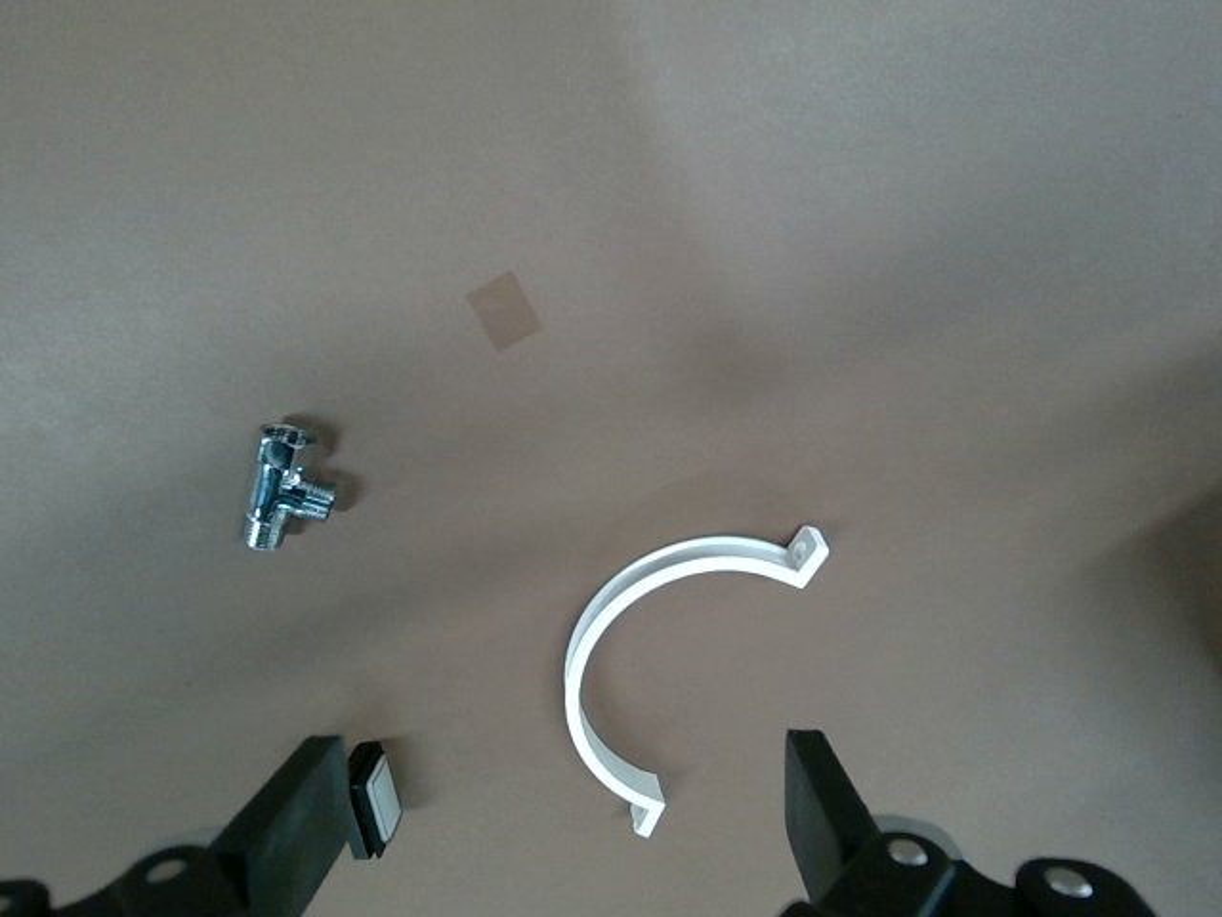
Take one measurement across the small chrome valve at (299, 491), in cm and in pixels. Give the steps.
Actual size ≈ 3.5 cm
Endpoints: (255, 484), (334, 498)
Size in the image = √((334 - 255)² + (498 - 484)²) = 80 px
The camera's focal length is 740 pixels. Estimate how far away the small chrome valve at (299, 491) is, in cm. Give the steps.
Depth = focal length × actual size / size in the image = 740 × 3.5 / 80 = 32.4 cm
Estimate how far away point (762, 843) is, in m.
0.456
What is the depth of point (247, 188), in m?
0.313
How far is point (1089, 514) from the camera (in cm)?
41.1
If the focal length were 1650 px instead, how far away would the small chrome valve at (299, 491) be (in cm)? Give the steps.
Depth = focal length × actual size / size in the image = 1650 × 3.5 / 80 = 72.2 cm
